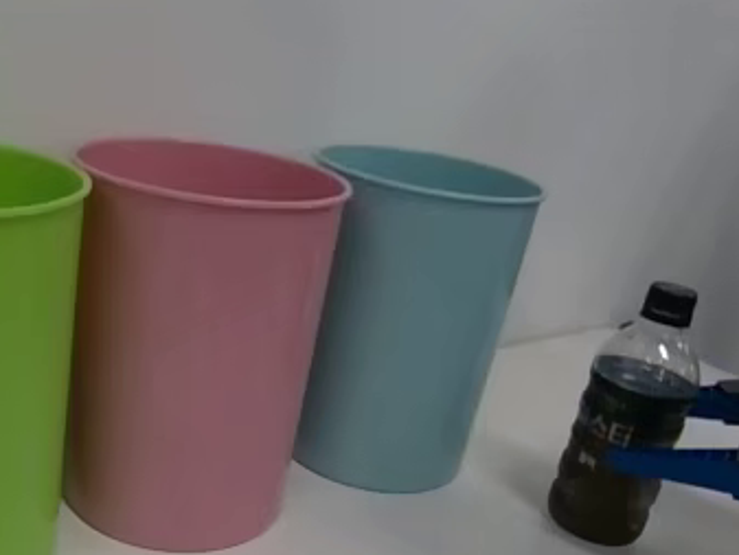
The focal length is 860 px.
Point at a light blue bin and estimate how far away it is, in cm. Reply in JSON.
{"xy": [424, 275], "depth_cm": 55.2}
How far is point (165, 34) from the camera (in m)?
0.549
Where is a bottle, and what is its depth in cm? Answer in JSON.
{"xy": [643, 382], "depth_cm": 56.0}
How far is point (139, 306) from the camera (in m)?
0.455
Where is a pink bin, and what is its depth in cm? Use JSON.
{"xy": [198, 310], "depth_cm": 45.1}
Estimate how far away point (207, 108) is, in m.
0.587
